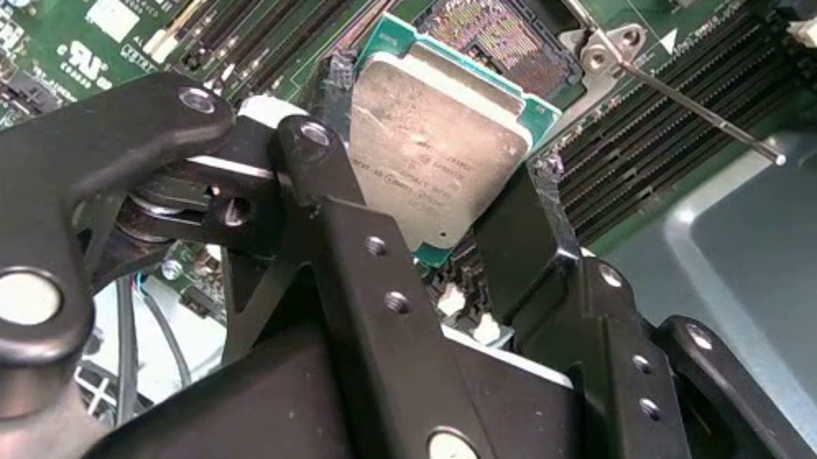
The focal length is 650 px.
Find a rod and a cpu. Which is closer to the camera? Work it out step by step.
Rod: at (714, 117), depth: about 22.1 cm
Cpu: at (443, 140), depth: about 14.7 cm
Depths: 14.7 < 22.1
Closer: cpu
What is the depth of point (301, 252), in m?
0.095
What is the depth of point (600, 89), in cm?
21.7
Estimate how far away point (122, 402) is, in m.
0.209
